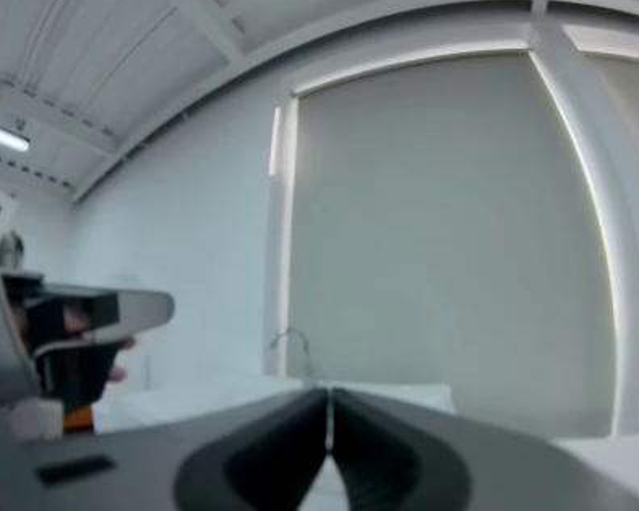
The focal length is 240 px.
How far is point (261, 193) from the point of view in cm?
121.4

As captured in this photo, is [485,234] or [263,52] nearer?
[485,234]

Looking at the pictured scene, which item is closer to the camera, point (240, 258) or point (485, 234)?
point (485, 234)

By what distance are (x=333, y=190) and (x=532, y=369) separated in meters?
1.196

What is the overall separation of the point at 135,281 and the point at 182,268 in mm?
419

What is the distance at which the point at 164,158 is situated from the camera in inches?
71.68

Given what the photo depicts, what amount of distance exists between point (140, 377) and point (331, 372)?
49.59 inches

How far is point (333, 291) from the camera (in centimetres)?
111.3

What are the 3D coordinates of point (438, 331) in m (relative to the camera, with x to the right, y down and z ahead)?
(0.476, 0.301, 0.884)

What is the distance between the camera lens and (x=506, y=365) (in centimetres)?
74.2

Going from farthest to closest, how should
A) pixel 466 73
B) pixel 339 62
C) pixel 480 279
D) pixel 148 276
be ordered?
pixel 148 276
pixel 339 62
pixel 466 73
pixel 480 279

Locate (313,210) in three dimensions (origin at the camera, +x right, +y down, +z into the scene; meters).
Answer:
(-0.029, -0.235, 1.253)

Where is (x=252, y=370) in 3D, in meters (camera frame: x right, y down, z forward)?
(-0.307, 0.516, 1.013)

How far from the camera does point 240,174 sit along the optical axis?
1.318 meters

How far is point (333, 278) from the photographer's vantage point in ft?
3.695

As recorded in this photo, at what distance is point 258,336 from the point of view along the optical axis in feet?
3.401

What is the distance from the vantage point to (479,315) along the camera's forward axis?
832 millimetres

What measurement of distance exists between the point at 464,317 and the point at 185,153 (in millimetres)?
2051

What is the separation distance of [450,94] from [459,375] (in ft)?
4.428

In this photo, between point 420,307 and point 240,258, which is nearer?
point 420,307

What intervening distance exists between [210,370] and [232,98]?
5.891ft

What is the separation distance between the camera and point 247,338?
106.1 cm

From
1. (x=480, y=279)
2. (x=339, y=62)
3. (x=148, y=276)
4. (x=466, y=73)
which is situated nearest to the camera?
(x=480, y=279)
